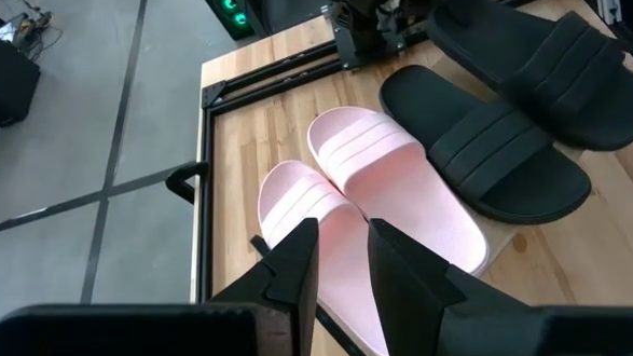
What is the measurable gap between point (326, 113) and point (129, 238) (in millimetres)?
1795

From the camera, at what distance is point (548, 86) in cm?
32.6

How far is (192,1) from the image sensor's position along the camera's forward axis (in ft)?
9.019

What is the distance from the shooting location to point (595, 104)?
1.089 feet

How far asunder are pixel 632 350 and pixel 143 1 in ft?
12.174

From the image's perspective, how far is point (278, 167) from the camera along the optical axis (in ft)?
1.382

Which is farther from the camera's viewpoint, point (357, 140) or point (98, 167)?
point (98, 167)

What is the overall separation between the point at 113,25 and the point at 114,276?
2349 millimetres

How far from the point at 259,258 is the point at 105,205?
6.090ft

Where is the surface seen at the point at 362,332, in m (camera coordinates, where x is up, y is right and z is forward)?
(-0.141, 0.042, 0.318)

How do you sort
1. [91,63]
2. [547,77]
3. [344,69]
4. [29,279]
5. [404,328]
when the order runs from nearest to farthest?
[404,328]
[547,77]
[344,69]
[29,279]
[91,63]

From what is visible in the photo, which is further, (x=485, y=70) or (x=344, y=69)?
(x=344, y=69)

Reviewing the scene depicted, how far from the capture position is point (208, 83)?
81.5 centimetres

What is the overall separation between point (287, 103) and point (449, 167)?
449 mm

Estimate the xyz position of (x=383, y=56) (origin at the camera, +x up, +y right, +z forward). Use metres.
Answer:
(0.229, 0.126, 0.657)

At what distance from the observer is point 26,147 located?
262.1 cm

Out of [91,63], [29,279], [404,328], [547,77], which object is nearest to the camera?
[404,328]

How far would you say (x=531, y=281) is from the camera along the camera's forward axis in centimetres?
43.9

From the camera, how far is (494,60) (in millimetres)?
358

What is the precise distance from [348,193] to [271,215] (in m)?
0.090

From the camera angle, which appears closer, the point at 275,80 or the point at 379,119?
the point at 379,119

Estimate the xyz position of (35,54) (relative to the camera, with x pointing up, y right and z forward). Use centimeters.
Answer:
(117.5, -267.8, 328.3)

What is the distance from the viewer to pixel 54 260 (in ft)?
6.521
